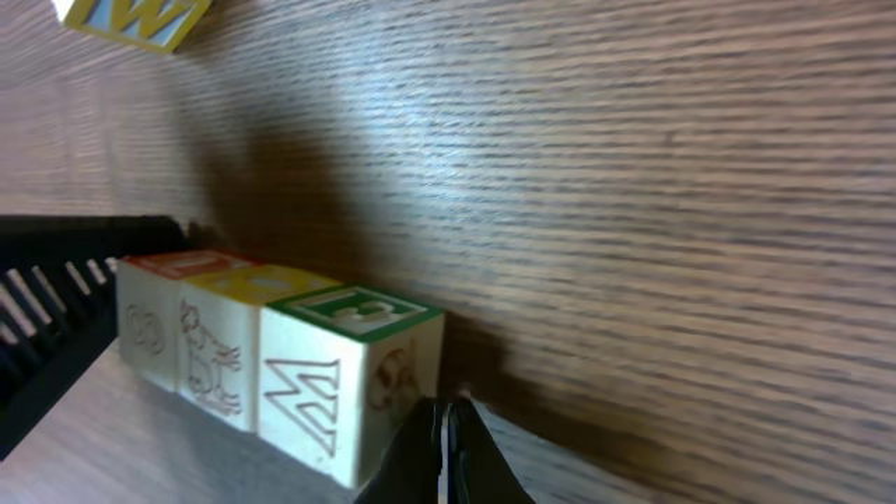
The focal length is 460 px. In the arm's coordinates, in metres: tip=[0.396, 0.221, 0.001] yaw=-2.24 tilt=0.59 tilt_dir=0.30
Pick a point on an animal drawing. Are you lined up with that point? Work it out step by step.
Animal drawing: pixel (213, 356)
Spot straight below the gripper: (465, 399)
Gap right in the picture ≈ -0.048 m
Gap up in the picture ≈ 0.011 m
Picture right, in the arm's axes = (cos(yaw), sin(yaw)) = (cos(-2.24), sin(-2.24)) = (-0.620, -0.784)
Picture up, in the arm's axes = (-sin(yaw), cos(yaw)) = (0.784, -0.620)
Move = gap right * picture right + gap up * picture up = -0.048 * (-0.620, -0.784) + 0.011 * (0.784, -0.620) = (0.038, 0.031) m
New position = tip + move = (0.396, 0.221) + (0.038, 0.031) = (0.434, 0.252) m
Distance to move = sqrt(0.038^2 + 0.031^2) = 0.049 m
Lined up (within 0.02 m)? 0.049 >= 0.02, so no
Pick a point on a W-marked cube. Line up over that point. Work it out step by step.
W-marked cube: pixel (147, 23)
Spot straight below the gripper: (465, 399)
Gap right in the picture ≈ -0.098 m
Gap up in the picture ≈ 0.096 m
Picture right, in the arm's axes = (cos(yaw), sin(yaw)) = (cos(-2.24), sin(-2.24)) = (-0.620, -0.784)
Picture up, in the arm's axes = (-sin(yaw), cos(yaw)) = (0.784, -0.620)
Move = gap right * picture right + gap up * picture up = -0.098 * (-0.620, -0.784) + 0.096 * (0.784, -0.620) = (0.136, 0.017) m
New position = tip + move = (0.396, 0.221) + (0.136, 0.017) = (0.532, 0.238) m
Distance to move = sqrt(0.136^2 + 0.017^2) = 0.137 m
Lined up already (within 0.02 m)? 0.137 >= 0.02, so no
